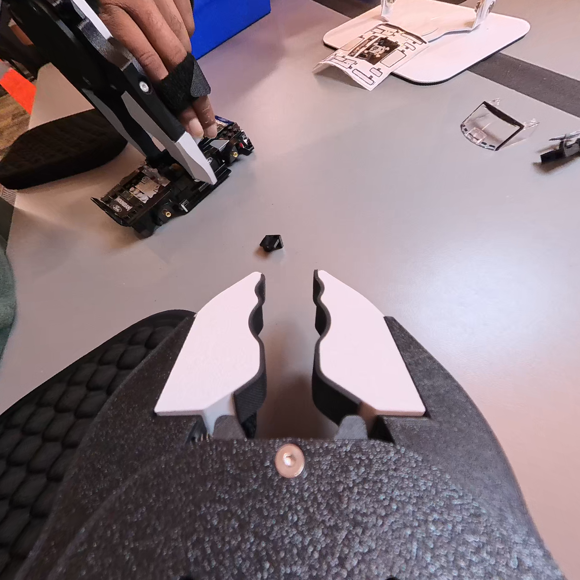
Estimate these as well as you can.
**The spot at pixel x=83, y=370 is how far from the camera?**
16.6 centimetres

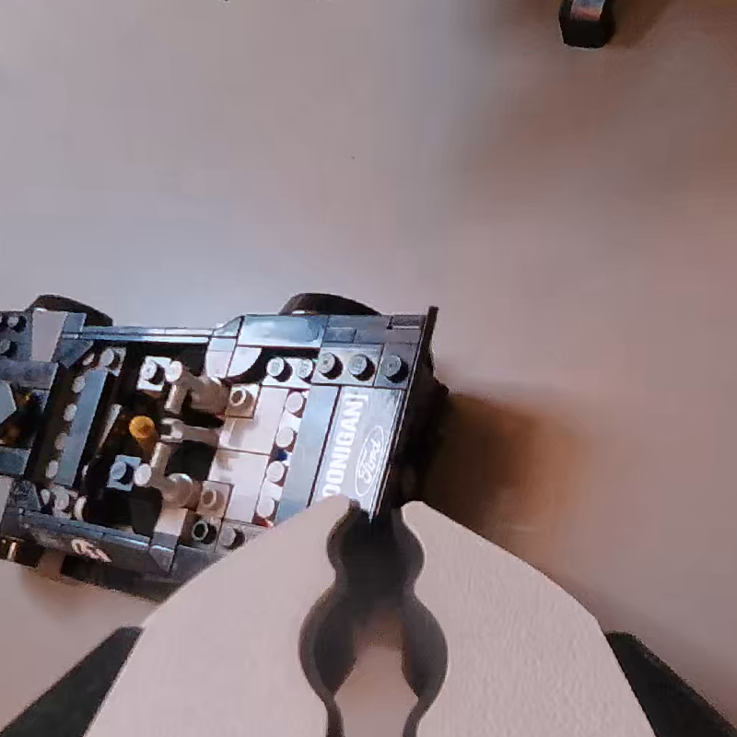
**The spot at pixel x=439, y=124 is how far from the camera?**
21.8 centimetres

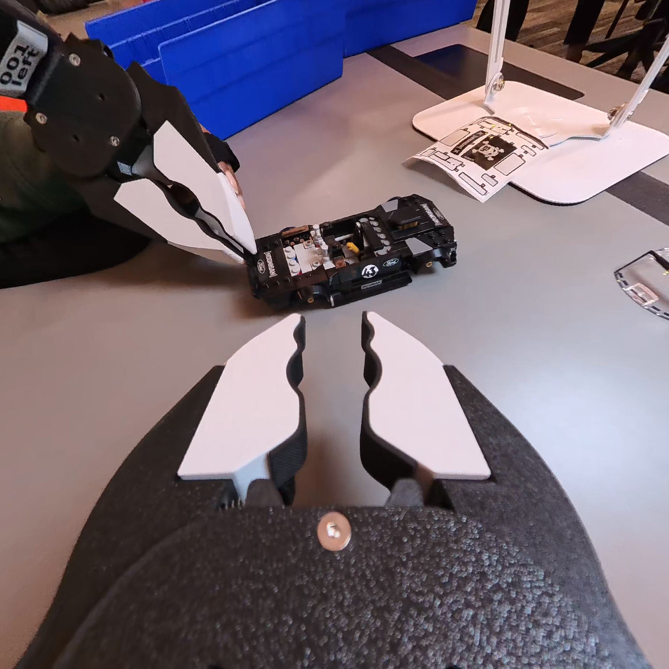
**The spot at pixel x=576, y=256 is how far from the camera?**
22.2 centimetres

